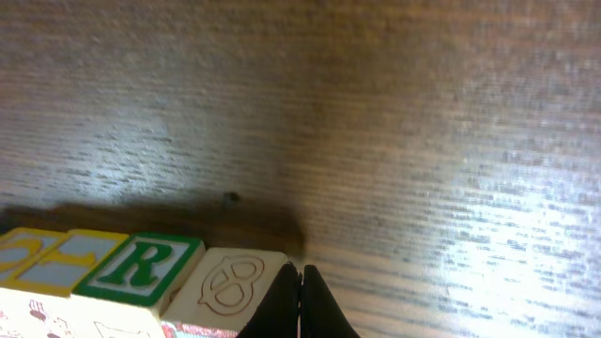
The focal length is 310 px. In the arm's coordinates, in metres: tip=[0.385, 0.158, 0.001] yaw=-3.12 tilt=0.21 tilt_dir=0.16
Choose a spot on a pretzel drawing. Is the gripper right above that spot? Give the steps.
Pretzel drawing: pixel (230, 281)
Where the gripper would land: (303, 260)
Gap right in the picture: about -0.019 m
Gap up in the picture: about 0.002 m
Picture right, in the arm's axes = (cos(yaw), sin(yaw)) = (cos(-3.12), sin(-3.12)) = (-1.000, -0.022)
Picture up, in the arm's axes = (-sin(yaw), cos(yaw)) = (0.022, -1.000)
Move = gap right * picture right + gap up * picture up = -0.019 * (-1.000, -0.022) + 0.002 * (0.022, -1.000) = (0.019, -0.002) m
Target = tip + move = (0.385, 0.158) + (0.019, -0.002) = (0.404, 0.156) m
Distance to move = sqrt(0.019^2 + (-0.002)^2) = 0.019 m
Lined up (within 0.02 m)? 0.019 < 0.02, so yes
